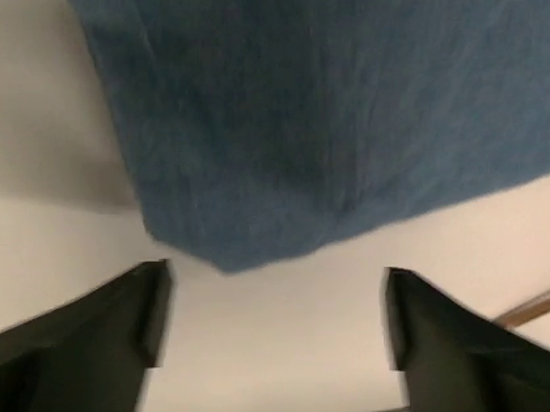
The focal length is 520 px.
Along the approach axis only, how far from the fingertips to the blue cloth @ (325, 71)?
The blue cloth @ (325, 71): 3.4 centimetres.

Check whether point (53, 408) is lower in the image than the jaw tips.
Yes.

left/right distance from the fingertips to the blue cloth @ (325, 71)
Probably 1.4 centimetres right.

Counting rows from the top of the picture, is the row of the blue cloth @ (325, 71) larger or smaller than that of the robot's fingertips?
The row number is smaller for the blue cloth @ (325, 71).

